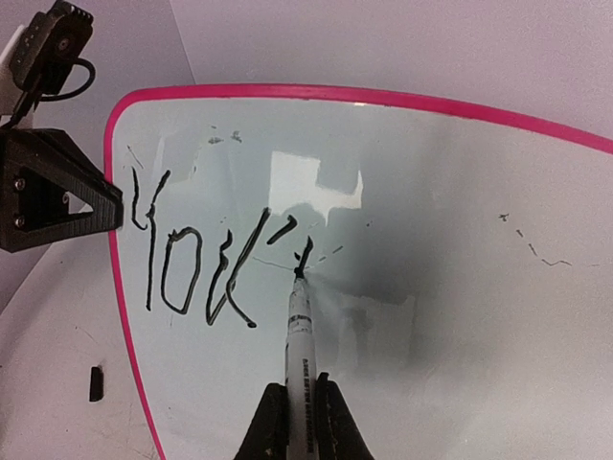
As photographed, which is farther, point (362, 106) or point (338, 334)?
point (338, 334)

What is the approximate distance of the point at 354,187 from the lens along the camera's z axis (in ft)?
0.41

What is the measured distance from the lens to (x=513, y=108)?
1.259 ft

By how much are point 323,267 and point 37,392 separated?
0.43 m

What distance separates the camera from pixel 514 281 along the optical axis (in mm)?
117

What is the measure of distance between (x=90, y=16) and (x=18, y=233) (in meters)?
0.13

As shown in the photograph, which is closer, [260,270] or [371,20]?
[260,270]

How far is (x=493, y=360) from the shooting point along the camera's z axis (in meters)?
0.13

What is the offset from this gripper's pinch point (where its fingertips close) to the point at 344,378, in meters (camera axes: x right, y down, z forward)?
(0.019, 0.019, 0.054)

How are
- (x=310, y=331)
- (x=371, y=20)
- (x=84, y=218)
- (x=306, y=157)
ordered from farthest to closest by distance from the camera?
(x=371, y=20) > (x=84, y=218) > (x=306, y=157) > (x=310, y=331)

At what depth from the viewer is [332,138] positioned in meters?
0.12

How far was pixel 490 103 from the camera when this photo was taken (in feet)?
1.31

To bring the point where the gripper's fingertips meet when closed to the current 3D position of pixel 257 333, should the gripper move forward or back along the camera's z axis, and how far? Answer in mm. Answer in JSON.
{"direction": "forward", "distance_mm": 60}

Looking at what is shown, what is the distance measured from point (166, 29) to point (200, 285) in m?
0.62

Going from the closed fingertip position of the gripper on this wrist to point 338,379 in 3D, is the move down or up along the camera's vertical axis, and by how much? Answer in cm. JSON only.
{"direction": "down", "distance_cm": 2.0}

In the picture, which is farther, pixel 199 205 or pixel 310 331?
pixel 199 205

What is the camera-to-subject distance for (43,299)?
0.39 m

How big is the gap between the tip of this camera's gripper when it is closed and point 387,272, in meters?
0.06

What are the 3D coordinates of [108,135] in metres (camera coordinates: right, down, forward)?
(-0.098, -0.050, 0.146)

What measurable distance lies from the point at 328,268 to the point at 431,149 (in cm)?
6.3

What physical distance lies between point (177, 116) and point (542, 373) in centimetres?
21.3

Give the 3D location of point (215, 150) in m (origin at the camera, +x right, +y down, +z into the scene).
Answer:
(-0.036, -0.035, 0.135)

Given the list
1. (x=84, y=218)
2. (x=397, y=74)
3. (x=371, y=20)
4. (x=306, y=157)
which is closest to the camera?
(x=306, y=157)

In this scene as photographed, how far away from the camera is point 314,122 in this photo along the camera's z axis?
0.12m

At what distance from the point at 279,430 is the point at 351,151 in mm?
97

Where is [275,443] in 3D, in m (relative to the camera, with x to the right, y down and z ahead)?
(-0.005, 0.046, 0.063)

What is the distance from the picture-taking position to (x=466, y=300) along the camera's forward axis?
0.12m
